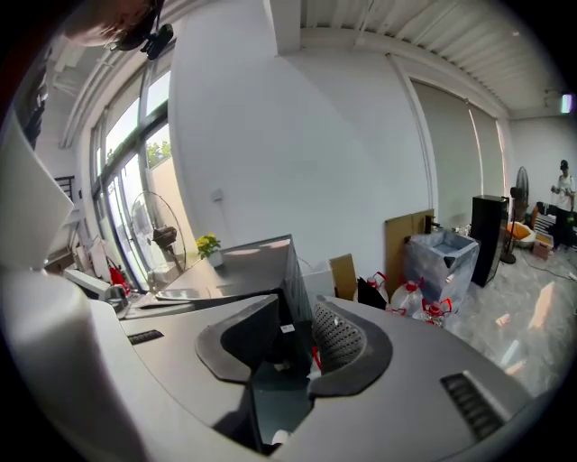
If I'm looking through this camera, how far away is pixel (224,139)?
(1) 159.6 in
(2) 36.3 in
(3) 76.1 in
(2)
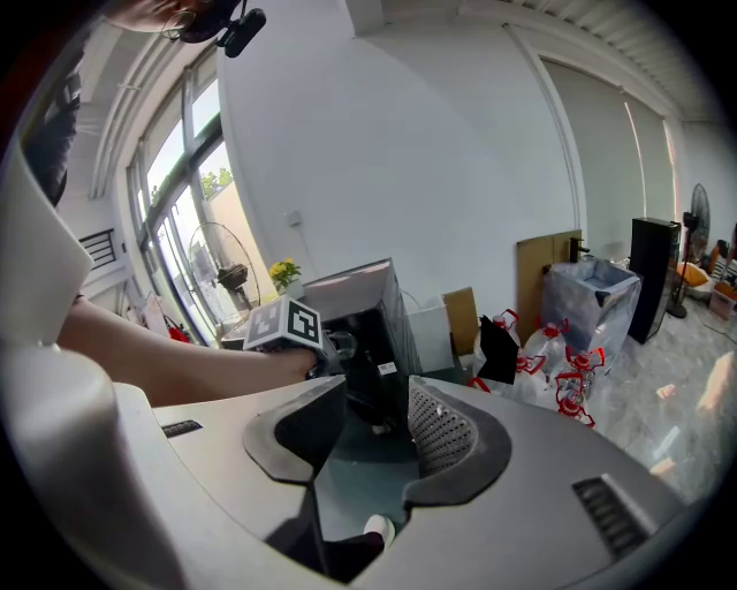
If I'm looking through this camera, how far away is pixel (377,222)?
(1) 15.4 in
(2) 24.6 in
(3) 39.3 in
(3)
